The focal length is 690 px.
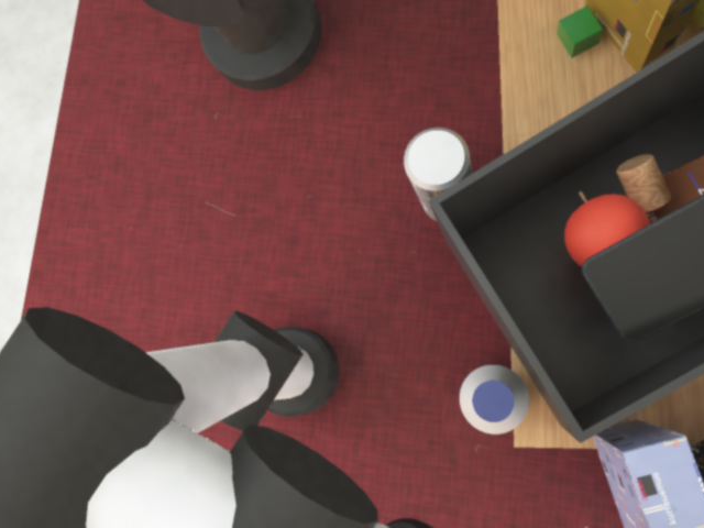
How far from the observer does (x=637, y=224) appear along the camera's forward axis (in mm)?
526

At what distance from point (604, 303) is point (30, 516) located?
1.395ft

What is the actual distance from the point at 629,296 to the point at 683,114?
23.0 centimetres

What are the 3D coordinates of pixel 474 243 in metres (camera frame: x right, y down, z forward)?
(0.119, -0.020, 0.670)

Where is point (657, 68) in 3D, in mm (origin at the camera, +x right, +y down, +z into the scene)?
(218, -139, 494)

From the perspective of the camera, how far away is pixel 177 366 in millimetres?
341

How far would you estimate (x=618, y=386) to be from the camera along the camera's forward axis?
2.003ft

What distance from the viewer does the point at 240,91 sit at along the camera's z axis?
75.4cm

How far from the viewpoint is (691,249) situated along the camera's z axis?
505mm

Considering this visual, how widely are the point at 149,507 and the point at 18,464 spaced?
0.151 ft

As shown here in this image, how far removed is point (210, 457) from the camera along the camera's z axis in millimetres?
262

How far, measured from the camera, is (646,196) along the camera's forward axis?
555 mm

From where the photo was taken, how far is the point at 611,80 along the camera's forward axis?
669mm

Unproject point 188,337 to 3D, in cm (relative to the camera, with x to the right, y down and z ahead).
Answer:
(-17.0, 7.6, 72.2)

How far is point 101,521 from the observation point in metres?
0.242

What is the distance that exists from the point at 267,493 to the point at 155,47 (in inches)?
25.81
